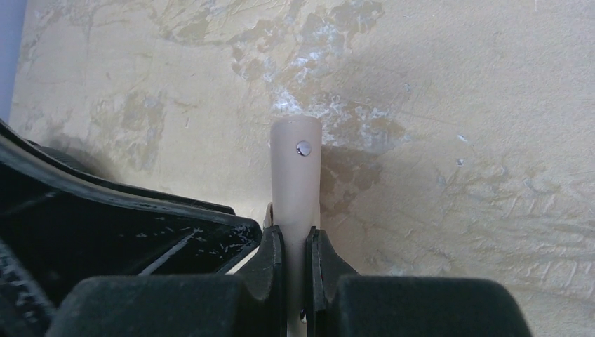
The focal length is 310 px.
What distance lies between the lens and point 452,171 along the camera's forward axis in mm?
166

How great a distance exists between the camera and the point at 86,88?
37.5 cm

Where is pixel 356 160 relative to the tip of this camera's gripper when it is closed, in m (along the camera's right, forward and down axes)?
(0.037, 0.047, -0.043)

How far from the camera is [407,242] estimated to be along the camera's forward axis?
0.570ft

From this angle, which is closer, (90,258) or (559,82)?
(90,258)

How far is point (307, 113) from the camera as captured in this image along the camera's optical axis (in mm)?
215

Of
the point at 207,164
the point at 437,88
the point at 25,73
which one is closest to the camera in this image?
the point at 437,88

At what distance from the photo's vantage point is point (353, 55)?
20.3 centimetres

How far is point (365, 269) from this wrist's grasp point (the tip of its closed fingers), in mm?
59

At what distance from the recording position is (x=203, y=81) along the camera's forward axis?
0.891 ft

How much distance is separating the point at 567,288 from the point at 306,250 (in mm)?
122

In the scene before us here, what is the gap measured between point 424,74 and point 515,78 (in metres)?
0.046

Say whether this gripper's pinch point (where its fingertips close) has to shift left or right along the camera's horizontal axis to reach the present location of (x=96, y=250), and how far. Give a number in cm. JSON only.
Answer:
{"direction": "left", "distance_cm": 6.7}

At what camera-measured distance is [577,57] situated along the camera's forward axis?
0.476ft

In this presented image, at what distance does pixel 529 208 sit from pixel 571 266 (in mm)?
30

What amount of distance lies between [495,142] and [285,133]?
0.110m

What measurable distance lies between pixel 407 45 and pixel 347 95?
0.047 meters

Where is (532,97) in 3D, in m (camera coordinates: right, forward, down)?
(0.116, 0.152, -0.037)

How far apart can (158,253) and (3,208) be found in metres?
0.047

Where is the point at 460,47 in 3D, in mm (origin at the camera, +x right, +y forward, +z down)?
(89, 171, -70)

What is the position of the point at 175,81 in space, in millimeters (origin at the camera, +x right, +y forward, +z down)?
(-122, 290, -86)

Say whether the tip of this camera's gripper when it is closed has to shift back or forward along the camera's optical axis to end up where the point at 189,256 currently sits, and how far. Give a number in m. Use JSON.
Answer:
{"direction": "back", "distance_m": 0.023}

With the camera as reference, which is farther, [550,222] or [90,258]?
[550,222]

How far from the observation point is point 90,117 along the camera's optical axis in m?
0.362

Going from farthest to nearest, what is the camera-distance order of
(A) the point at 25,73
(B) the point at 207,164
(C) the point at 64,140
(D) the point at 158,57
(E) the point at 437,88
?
(A) the point at 25,73 → (C) the point at 64,140 → (D) the point at 158,57 → (B) the point at 207,164 → (E) the point at 437,88

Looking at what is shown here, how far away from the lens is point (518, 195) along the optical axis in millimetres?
150
